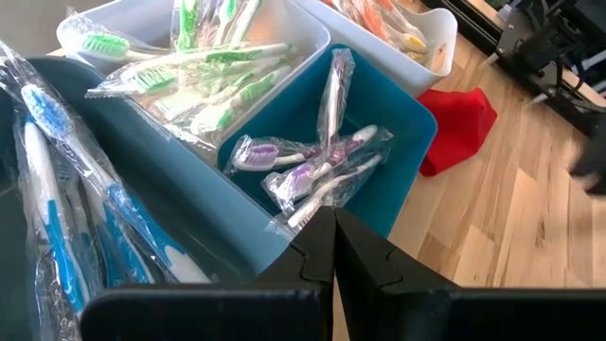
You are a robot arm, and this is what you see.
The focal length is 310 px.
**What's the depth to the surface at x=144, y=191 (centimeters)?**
Its depth is about 22.3 centimeters.

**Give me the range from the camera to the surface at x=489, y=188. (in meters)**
0.383 meters from the camera.

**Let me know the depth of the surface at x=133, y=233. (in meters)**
I'd estimate 0.186 meters.

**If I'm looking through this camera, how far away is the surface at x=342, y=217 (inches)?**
Around 3.8 inches.

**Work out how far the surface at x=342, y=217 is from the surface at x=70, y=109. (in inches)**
About 6.5 inches.

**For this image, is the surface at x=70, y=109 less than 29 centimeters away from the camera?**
Yes.

